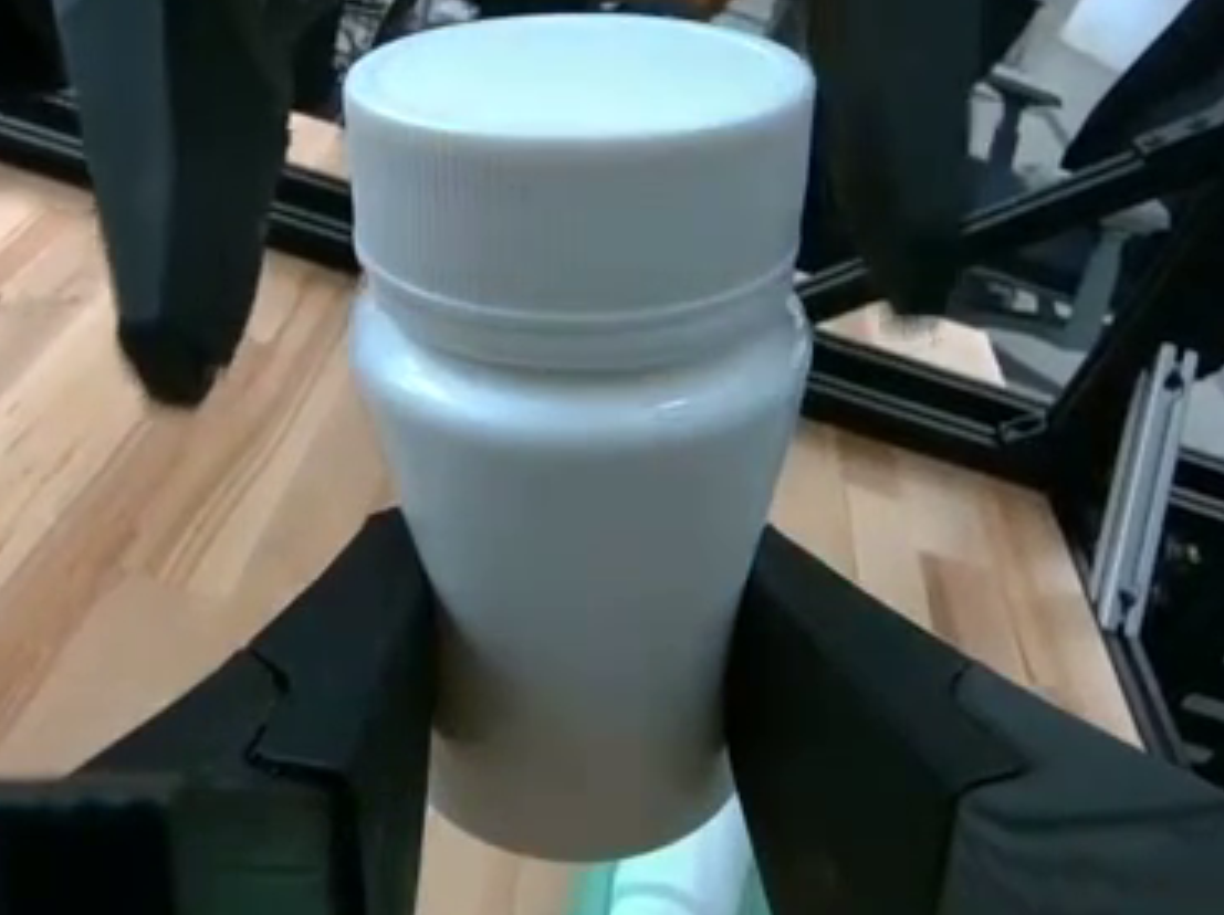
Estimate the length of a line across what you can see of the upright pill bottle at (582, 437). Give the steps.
Real size ≈ 3.1 cm
Opposite edges: (383, 437), (791, 437)
Size in the image = 791 - 383 = 408 px
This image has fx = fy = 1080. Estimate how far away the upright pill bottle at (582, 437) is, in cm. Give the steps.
Distance = focal length * real size / size in the image = 1080 * 3.1 / 408 = 8.2 cm
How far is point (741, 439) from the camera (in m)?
0.08
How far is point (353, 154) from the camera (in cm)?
7.7
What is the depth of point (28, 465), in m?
0.46
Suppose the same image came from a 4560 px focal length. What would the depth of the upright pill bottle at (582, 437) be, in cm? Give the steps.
Distance = focal length * real size / size in the image = 4560 * 3.1 / 408 = 34.6 cm
